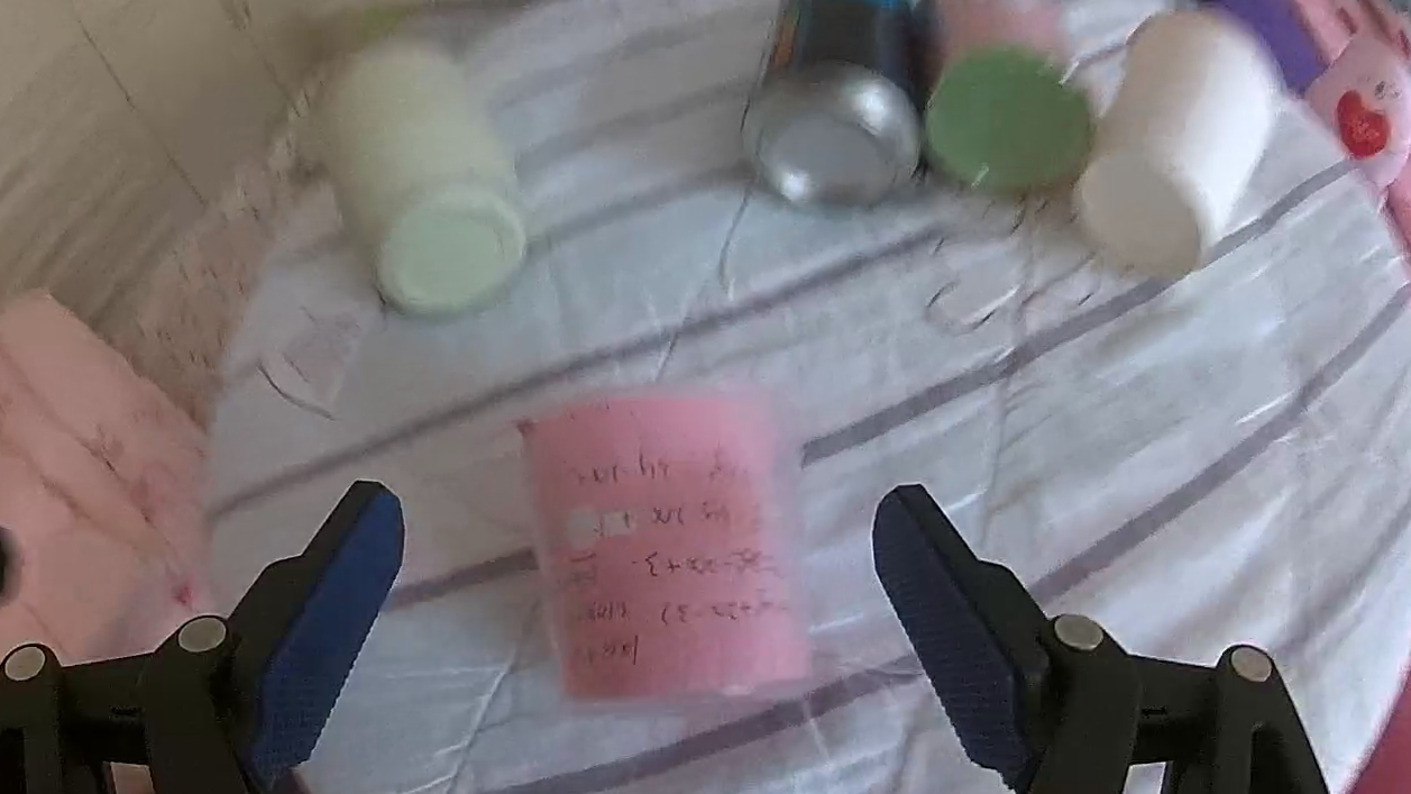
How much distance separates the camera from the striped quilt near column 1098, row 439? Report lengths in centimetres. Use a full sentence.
The distance from the camera to the striped quilt near column 1098, row 439 is 16.6 cm.
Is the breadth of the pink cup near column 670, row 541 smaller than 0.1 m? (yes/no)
Yes
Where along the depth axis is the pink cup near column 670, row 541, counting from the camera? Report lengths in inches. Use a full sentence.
The estimated depth of the pink cup near column 670, row 541 from the camera is 5.2 in.
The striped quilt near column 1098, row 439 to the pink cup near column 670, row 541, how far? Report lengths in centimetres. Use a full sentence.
Taking depth into account, the striped quilt near column 1098, row 439 and the pink cup near column 670, row 541 are 13.1 cm apart.
